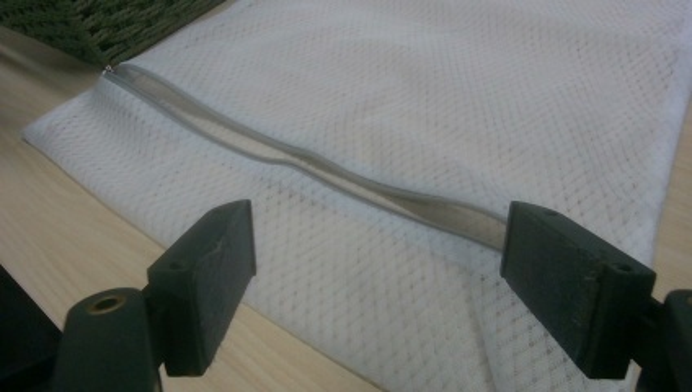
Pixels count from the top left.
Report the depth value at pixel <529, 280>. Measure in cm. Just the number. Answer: 9.0
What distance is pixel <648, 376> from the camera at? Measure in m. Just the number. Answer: 0.065
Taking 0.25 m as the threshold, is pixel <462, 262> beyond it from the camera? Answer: No
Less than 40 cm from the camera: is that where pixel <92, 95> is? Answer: Yes
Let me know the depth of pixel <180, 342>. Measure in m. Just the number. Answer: 0.067
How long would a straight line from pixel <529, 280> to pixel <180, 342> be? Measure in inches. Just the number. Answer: 3.2
